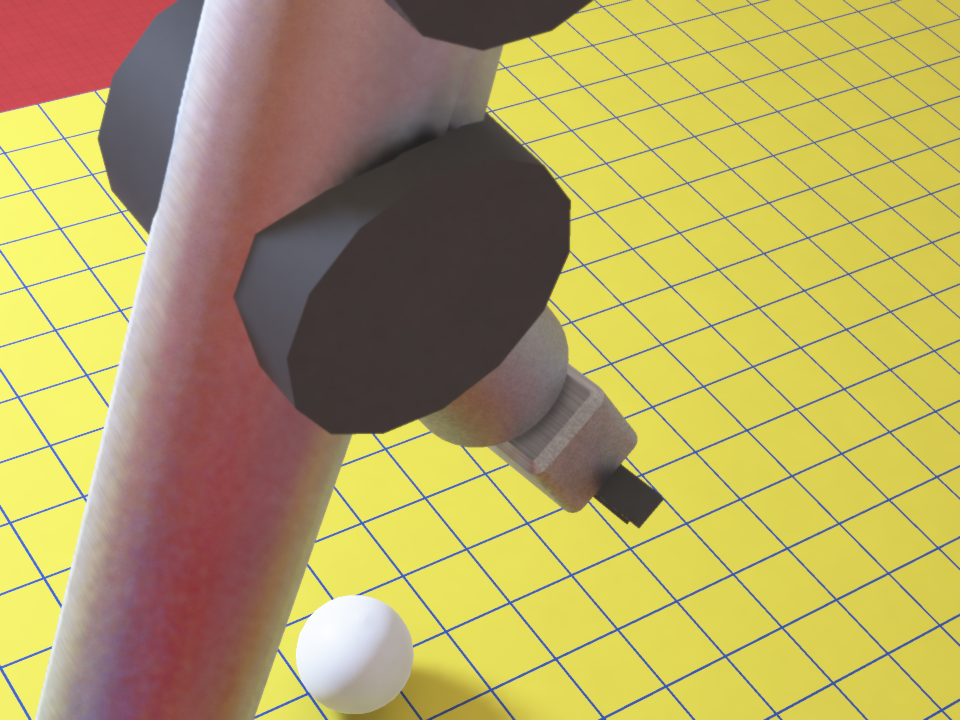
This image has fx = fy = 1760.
- the ball @ 354,654 depth beyond pixel 213,427: 49.1 cm
- camera proximity pixel 796,67 vs pixel 131,259: Pixel 131,259
- the ball @ 354,654 / pixel 796,67 distance: 90.9 cm
